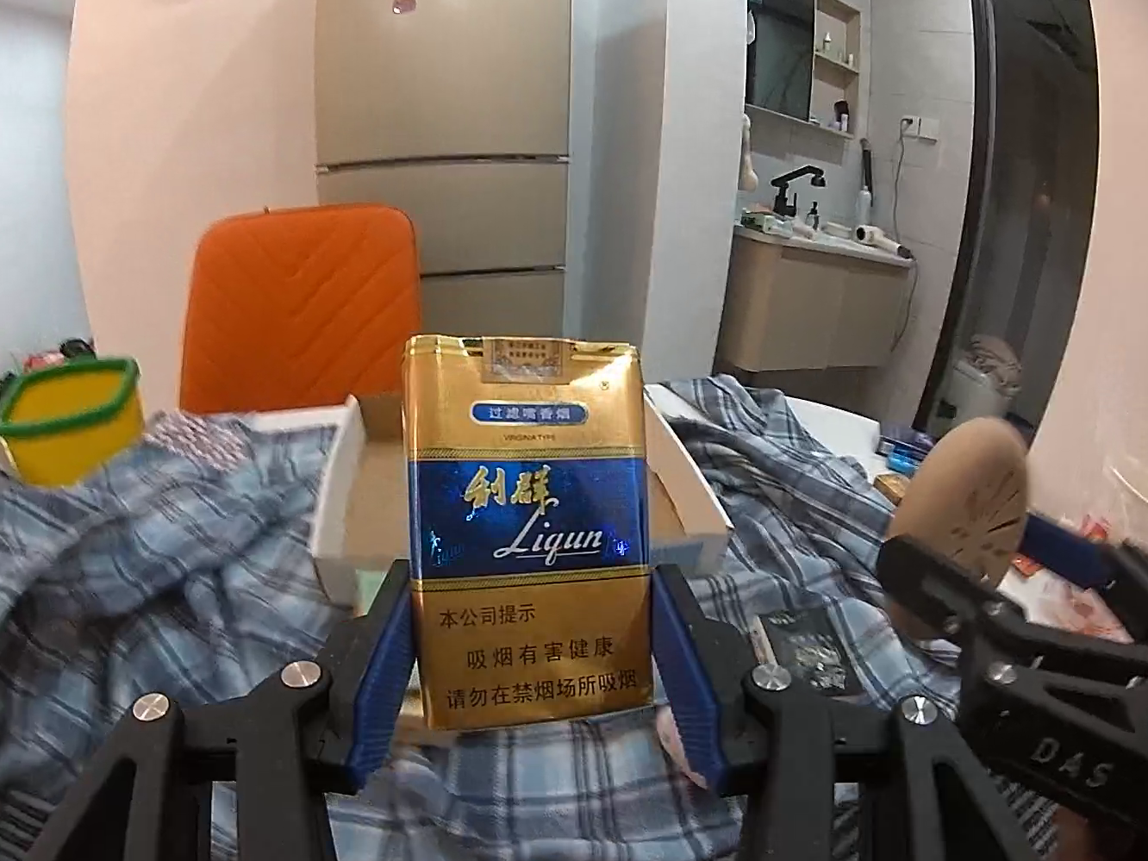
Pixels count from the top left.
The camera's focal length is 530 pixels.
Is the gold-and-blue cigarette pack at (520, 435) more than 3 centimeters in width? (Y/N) Y
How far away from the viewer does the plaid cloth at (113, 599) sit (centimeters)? About 20.0 centimeters
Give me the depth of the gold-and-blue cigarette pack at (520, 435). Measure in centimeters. About 11.1 centimeters
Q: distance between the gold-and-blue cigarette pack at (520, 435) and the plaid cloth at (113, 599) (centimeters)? About 24.4 centimeters
